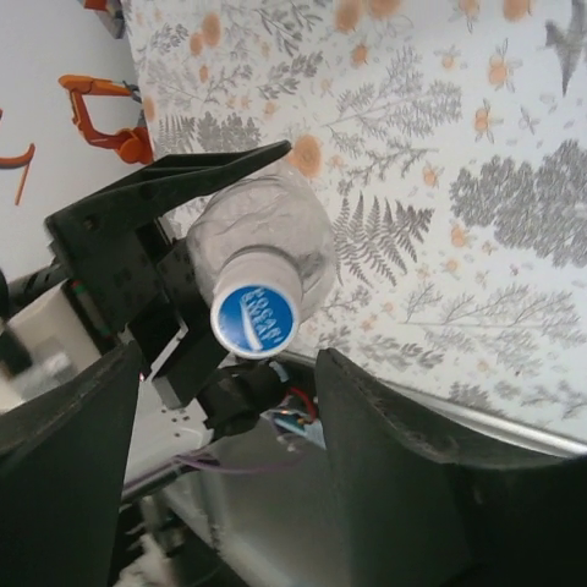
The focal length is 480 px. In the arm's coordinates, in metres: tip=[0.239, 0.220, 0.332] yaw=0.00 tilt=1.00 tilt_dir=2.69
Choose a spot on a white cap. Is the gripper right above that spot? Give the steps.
White cap: pixel (258, 292)
Going straight down, the gripper lands at: (256, 341)
Offset right in the image ≈ -0.002 m
Offset up in the image ≈ 0.016 m
Image right, in the arm's axes = (cos(yaw), sin(yaw)) = (cos(0.00), sin(0.00)) = (1.000, 0.000)
Image up, in the arm's axes = (-sin(yaw), cos(yaw)) = (0.000, 1.000)
Move = offset right · image right + offset up · image up = -0.002 · (1.000, 0.000) + 0.016 · (0.000, 1.000) = (-0.002, 0.016) m
Target = tip + move = (0.239, 0.220) + (-0.002, 0.016) = (0.237, 0.236) m
Distance to move = √((-0.002)² + 0.016²) = 0.016 m
Lined up (within 0.02 m)? 0.016 < 0.02, so yes
